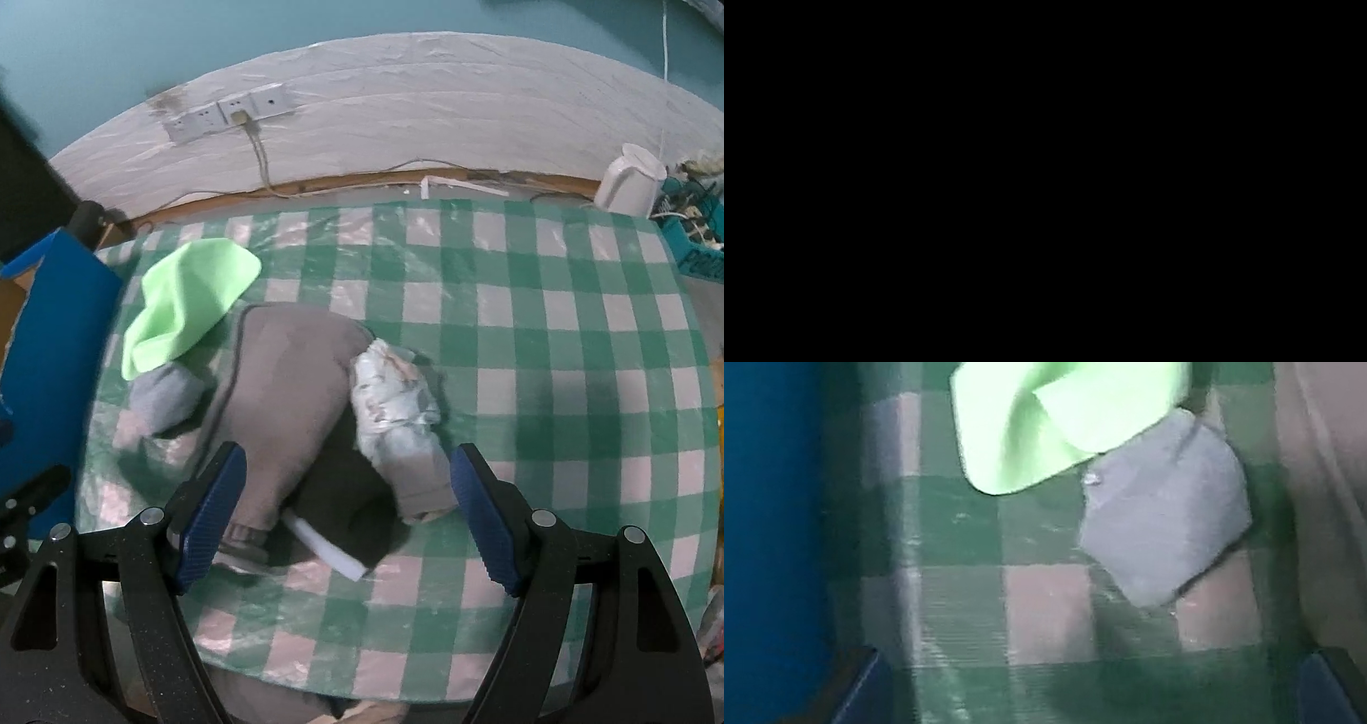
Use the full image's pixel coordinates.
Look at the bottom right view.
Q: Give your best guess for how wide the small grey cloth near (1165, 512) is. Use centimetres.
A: 5.9 centimetres.
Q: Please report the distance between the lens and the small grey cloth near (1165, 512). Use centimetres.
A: 20.0 centimetres.
